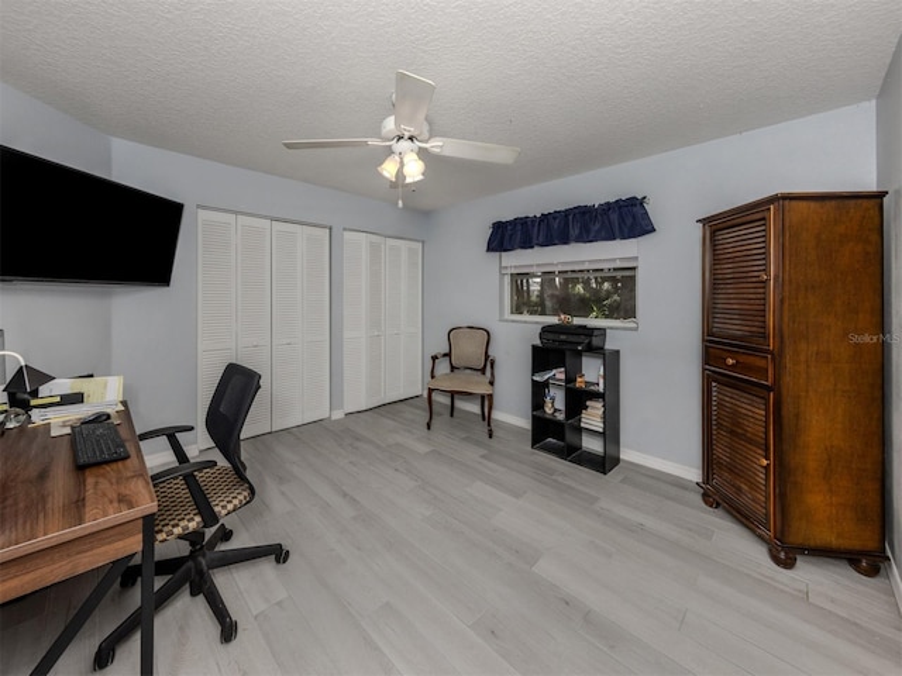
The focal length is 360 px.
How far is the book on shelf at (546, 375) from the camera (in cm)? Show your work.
Endpoints: (532, 376), (564, 374)
True size ≈ 29.6 cm
Size in pixels = sqrt((564 - 532)^2 + (376 - 374)^2) = 32 px
Distance = focal length * true size / size in pixels = 360 * 29.6 / 32 = 333.0 cm
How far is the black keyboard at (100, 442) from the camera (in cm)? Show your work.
Endpoints: (72, 450), (123, 439)
True size ≈ 21.4 cm
Size in pixels = sqrt((123 - 72)^2 + (450 - 439)^2) = 52 px
Distance = focal length * true size / size in pixels = 360 * 21.4 / 52 = 148.2 cm
